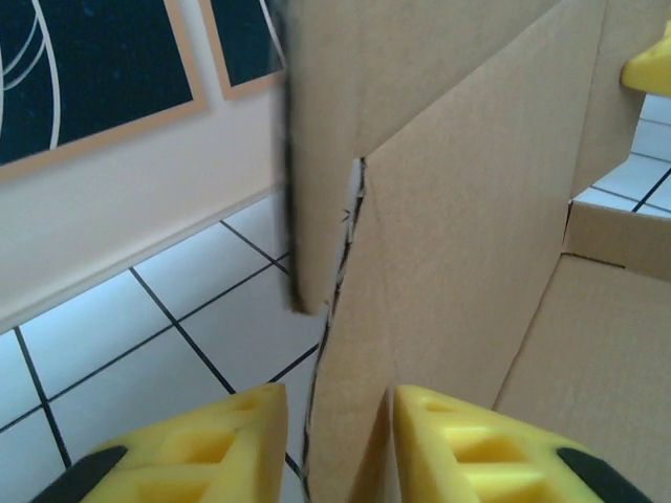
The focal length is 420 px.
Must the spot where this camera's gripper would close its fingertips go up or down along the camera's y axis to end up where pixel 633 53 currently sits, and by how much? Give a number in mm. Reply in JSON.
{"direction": "up", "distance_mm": 162}

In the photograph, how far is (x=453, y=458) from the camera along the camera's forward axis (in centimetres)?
6.2

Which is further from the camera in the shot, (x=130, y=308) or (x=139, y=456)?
(x=130, y=308)

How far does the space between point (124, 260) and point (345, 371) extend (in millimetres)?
388

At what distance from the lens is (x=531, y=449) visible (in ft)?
0.210

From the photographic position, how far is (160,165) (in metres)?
0.413

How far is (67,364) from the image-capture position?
0.310 metres

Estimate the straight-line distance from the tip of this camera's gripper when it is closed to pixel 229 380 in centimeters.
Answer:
21.5

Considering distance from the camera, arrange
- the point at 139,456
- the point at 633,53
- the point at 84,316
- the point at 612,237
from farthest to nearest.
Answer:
the point at 84,316 > the point at 612,237 > the point at 633,53 > the point at 139,456

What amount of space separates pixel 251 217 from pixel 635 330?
34.5 centimetres

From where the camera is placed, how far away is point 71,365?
309 millimetres

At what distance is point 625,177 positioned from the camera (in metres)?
0.438

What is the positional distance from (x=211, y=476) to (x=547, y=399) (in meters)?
0.251

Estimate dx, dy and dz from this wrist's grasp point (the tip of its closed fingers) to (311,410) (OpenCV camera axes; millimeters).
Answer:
(-5, -5, -17)

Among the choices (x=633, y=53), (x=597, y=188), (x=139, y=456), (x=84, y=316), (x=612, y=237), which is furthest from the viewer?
(x=597, y=188)

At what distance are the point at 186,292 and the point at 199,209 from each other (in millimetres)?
135

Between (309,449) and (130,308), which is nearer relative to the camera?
(309,449)

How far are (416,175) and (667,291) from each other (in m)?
0.310

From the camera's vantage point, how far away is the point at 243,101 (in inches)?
17.44

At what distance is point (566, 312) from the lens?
296mm

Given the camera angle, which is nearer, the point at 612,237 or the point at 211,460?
the point at 211,460

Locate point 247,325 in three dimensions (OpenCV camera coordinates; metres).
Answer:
(-0.067, 0.056, 0.325)

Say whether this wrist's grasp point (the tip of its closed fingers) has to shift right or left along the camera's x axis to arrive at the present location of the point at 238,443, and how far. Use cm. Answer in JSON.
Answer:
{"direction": "left", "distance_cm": 1.7}

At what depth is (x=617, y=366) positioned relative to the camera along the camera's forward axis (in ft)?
0.868

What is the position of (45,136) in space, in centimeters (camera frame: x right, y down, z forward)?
(-23.7, -9.7, 33.8)

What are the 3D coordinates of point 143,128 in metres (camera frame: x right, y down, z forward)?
(-0.179, -0.118, 0.387)

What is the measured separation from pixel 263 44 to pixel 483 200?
1.237 ft
